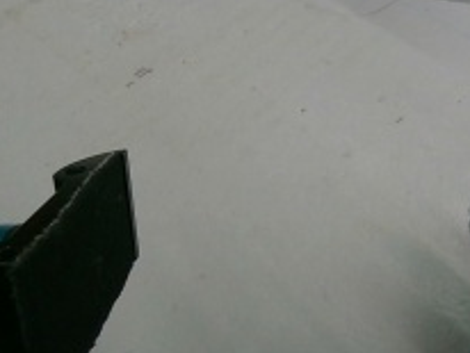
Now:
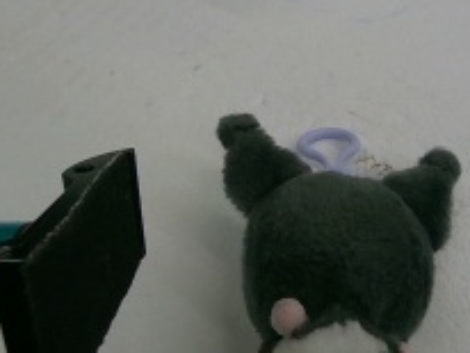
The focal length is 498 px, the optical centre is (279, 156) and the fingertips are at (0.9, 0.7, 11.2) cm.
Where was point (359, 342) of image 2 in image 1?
out of view
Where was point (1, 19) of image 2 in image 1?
[183, 29]
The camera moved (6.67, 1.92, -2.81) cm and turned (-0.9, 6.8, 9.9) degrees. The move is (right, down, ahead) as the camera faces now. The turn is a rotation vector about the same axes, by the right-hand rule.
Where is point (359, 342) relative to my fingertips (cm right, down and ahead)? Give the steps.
Match in image 1: out of view, so can't triangulate
Estimated depth ≈ 12.5 cm
Right of the camera = (x - centre x) * depth / focal length = (359 - 279) * 12.5 / 498 = 2.0 cm
Down from the camera = (y - centre y) * depth / focal length = (342 - 156) * 12.5 / 498 = 4.7 cm
From the fingertips = (right, down, depth) - fingertips = (2.0, 4.7, 12.5) - (0.9, 0.7, 11.2) = (1.1, 4.0, 1.3) cm
Is that point where the fingertips would close? no
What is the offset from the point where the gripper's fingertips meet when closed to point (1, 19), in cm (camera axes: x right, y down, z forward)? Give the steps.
Match in image 1: (183, 29)
Lens distortion: small
With the camera's turn undone = (183, 29) rotated by (0.9, -6.8, -9.9) degrees = (98, 41)
Shift in x = 98 - 1 = 97 px
Pixels from centre = 98 - 279 = -181 px
Depth = (focal length * move right - pixels from centre * move ahead) / shift = (498 * 6.67 - (-181) * (-2.81)) / 97 = (3321.66 - 508.61) / 97 = 2813.05 / 97 = 29.0 cm
Right of the camera ≈ -16.4 cm
Down from the camera ≈ -8.1 cm
From the fingertips = (right, down, depth) - fingertips = (-16.4, -8.1, 29.0) - (0.9, 0.7, 11.2) = (-17.3, -8.8, 17.8) cm
Is that point where the fingertips would close? no
